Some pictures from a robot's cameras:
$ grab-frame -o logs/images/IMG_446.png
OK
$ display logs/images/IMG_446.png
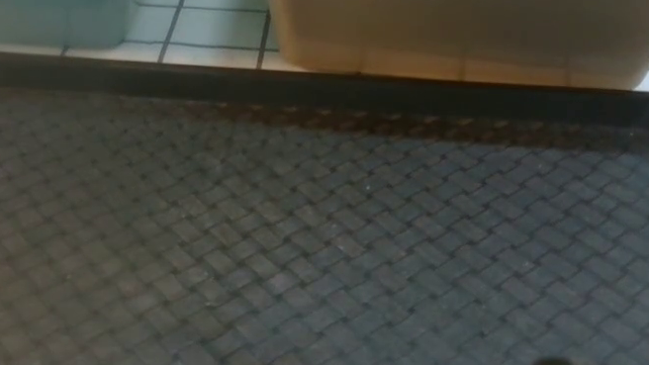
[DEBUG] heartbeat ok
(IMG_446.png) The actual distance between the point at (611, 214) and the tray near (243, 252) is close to 14.3 centimeters.
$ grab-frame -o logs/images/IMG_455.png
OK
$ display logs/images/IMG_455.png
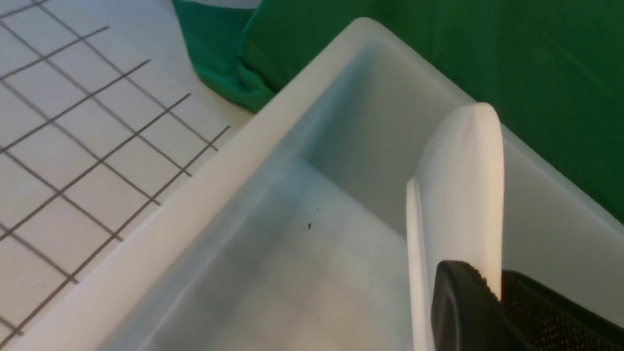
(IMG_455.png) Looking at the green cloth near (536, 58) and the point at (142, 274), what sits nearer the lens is the point at (142, 274).
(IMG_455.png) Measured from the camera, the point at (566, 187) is 35.3 centimeters away.
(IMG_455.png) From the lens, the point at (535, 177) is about 34.3 centimeters away.
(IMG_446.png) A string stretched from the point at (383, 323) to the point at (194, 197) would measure 9.6 centimeters.
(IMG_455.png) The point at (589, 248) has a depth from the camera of 35.3 centimeters.
